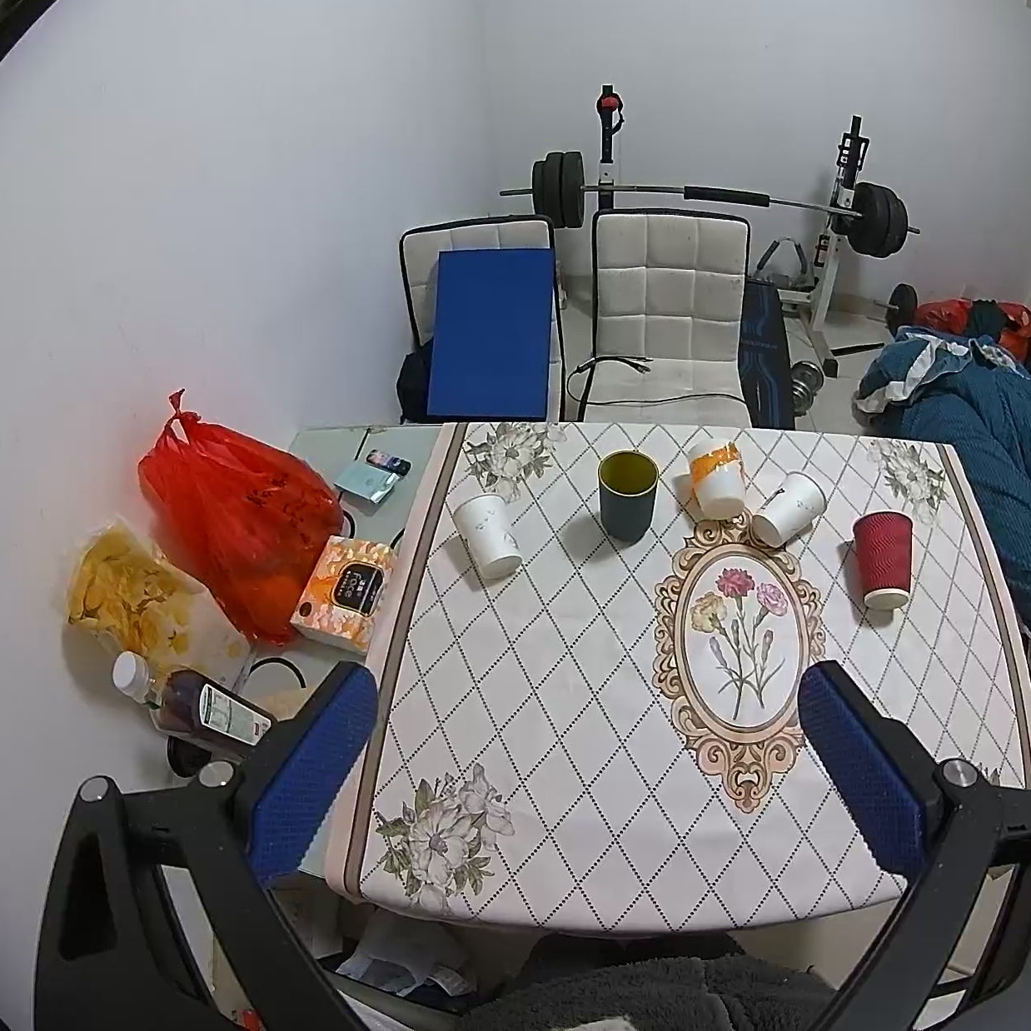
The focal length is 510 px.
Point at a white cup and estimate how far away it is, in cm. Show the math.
Location: (483, 517)
Opposite edges: (472, 499), (509, 573)
Span in pixels = sqrt((509 - 472)^2 + (573 - 499)^2) = 83 px
True span ≈ 10.1 cm
Depth = focal length * true span / span in pixels = 510 * 10.1 / 83 = 62.1 cm
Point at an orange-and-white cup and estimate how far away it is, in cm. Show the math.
Location: (714, 465)
Opposite edges: (710, 442), (725, 519)
Span in pixels = sqrt((725 - 710)^2 + (519 - 442)^2) = 78 px
True span ≈ 10.3 cm
Depth = focal length * true span / span in pixels = 510 * 10.3 / 78 = 67.3 cm
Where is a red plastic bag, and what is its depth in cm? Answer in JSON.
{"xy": [251, 517], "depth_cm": 53.0}
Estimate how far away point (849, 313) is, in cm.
232.1
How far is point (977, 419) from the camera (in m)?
1.33
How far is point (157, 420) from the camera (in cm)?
48.1
